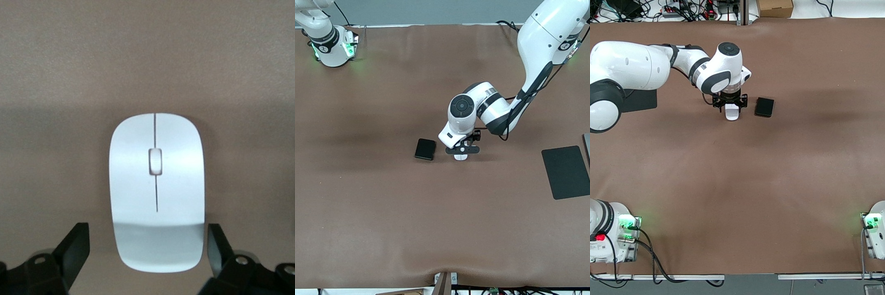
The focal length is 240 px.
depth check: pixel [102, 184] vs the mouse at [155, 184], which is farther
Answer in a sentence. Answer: Pixel [102, 184] is further away.
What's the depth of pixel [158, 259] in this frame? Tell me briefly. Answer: Roughly 147 millimeters.
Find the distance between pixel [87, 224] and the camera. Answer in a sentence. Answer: Its depth is about 162 millimeters.
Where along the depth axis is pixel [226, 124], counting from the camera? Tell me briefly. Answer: Depth: 147 millimeters.
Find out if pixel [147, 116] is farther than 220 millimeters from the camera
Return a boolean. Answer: false
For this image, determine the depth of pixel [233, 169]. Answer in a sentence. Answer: I'd say 153 millimeters.
